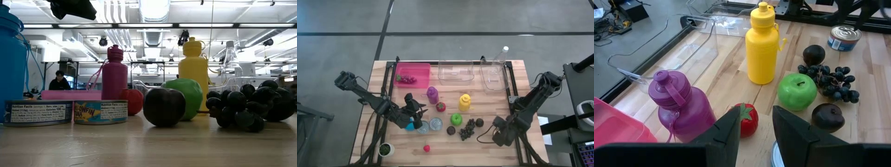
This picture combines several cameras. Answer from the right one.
1. Based on the hand-eye camera, up or down to aim at the small red tomato near column 745, row 118? Answer in JSON.
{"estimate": "down"}
2. Along the approach axis only, how far from the fingertips to the small red tomato near column 745, row 118? (in millimeters) No need to be exact. Answer in JSON.
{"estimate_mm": 141}
